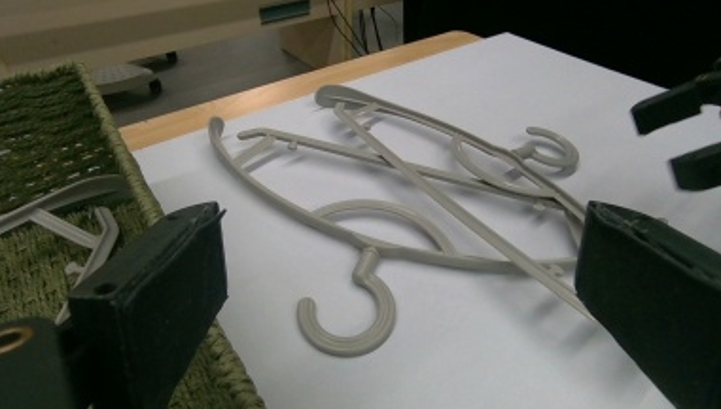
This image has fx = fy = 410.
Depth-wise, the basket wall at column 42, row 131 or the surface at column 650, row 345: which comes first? surface at column 650, row 345
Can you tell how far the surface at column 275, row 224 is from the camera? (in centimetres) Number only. 33.7
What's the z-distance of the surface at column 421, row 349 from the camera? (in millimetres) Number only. 257
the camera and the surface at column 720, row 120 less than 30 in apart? Yes.
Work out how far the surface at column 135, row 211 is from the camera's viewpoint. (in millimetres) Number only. 332
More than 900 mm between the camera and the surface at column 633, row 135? No.
